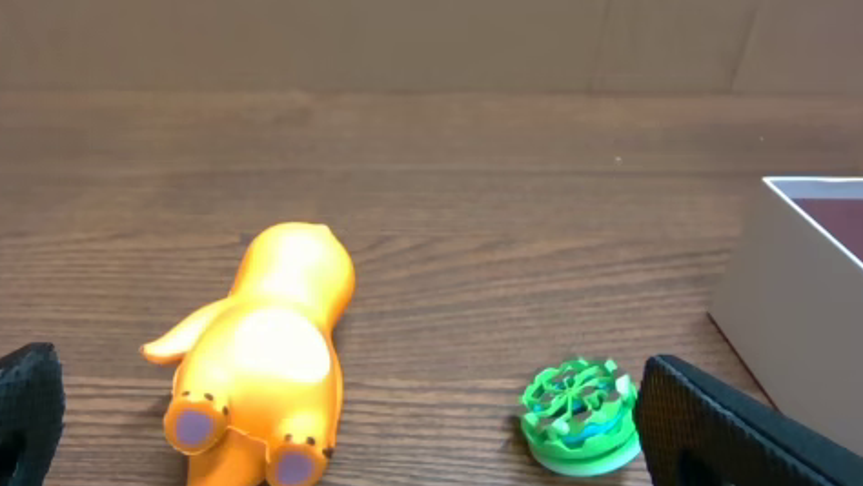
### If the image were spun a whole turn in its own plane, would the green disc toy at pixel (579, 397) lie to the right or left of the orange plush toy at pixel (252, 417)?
Right

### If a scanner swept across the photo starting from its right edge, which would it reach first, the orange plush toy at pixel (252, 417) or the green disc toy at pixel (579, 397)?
The green disc toy

